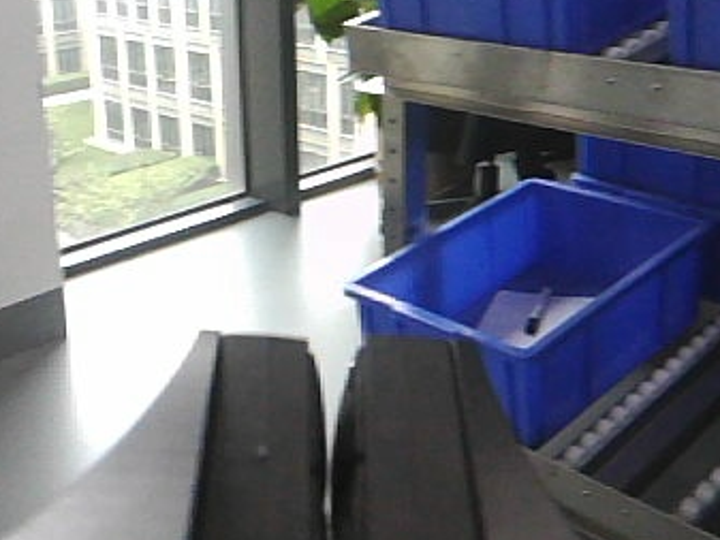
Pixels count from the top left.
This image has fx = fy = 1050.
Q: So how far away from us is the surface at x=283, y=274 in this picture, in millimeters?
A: 2415 millimeters.
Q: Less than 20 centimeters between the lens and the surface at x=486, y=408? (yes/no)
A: Yes.
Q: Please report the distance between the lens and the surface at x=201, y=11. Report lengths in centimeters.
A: 254.7 centimeters.
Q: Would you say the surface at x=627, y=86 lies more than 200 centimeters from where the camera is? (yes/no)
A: No.
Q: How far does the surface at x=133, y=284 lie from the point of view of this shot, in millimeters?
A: 2394 millimeters.
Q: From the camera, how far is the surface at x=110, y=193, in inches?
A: 98.7 inches.
